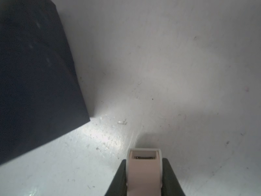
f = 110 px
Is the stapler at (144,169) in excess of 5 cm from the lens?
Yes

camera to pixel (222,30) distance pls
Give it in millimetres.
Around 86 mm

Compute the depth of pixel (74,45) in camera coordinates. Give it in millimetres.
Around 104 mm

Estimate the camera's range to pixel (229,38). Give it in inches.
Around 3.4 in

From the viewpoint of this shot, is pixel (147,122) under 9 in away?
Yes

